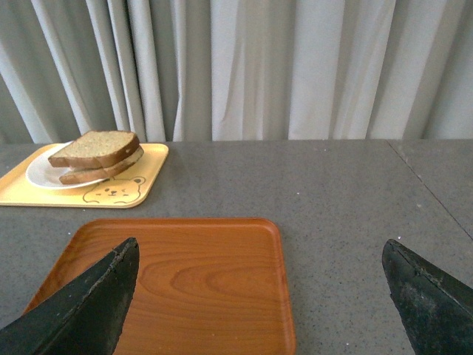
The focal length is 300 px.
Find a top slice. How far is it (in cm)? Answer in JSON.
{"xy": [97, 149], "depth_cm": 53.5}
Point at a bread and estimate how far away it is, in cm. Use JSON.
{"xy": [77, 175], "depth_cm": 52.7}
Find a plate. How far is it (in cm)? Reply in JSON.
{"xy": [41, 175], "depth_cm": 56.7}
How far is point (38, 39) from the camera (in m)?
0.623
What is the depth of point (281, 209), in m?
0.496
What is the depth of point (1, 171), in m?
0.626
